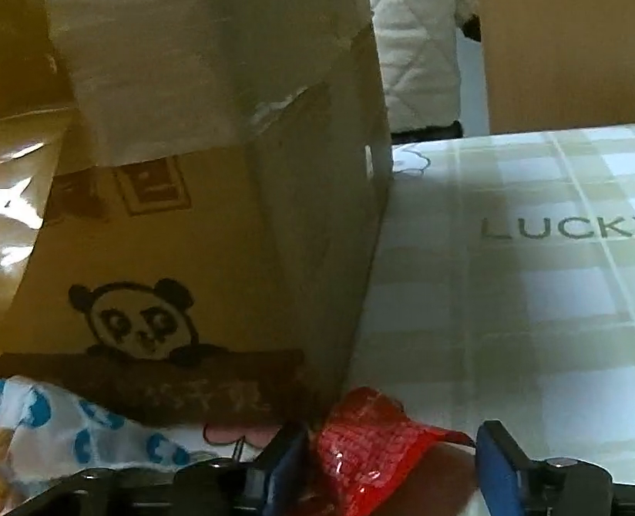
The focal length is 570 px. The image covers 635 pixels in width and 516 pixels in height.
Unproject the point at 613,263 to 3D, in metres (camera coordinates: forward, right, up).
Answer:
(0.231, 0.129, -0.001)

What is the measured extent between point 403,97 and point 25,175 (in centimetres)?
68.1

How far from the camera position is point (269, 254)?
15.6cm

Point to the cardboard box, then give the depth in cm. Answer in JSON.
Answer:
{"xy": [127, 89], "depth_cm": 13.3}

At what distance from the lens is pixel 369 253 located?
0.264 meters

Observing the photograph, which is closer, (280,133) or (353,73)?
(280,133)

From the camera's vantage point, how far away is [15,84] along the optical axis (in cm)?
13.7

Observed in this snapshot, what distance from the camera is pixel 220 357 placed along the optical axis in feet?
0.589

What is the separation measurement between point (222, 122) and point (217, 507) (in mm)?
89

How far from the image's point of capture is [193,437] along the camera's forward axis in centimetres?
20.1

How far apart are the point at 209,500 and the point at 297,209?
97 mm

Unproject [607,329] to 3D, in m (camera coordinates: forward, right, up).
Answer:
(0.198, 0.109, -0.026)

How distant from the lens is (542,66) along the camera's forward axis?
0.497 m

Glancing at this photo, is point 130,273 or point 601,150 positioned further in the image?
point 601,150

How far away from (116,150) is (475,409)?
5.39 inches

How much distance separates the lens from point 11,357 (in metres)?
0.208

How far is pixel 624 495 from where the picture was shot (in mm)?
81

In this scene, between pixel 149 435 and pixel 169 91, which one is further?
pixel 149 435

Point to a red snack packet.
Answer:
(370, 459)
